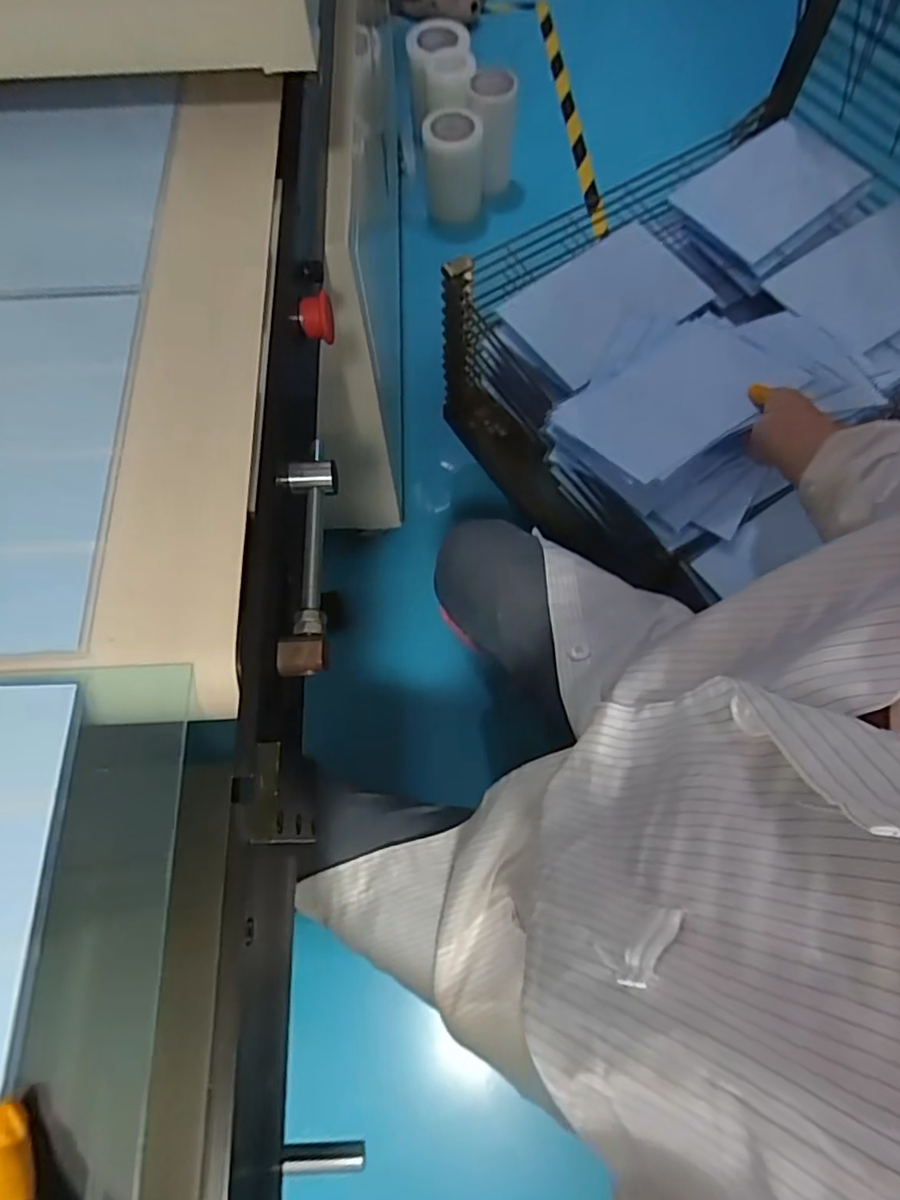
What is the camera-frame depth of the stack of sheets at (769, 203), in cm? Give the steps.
Edge pixels: (706, 233), (824, 139)
Physical span across the view ≈ 24.1 cm
Span in the image = sqrt((824 - 706)^2 + (233 - 139)^2) = 151 px
Focal length ≈ 630 px
Distance = focal length * physical span / span in the image = 630 * 24.1 / 151 = 100.5 cm
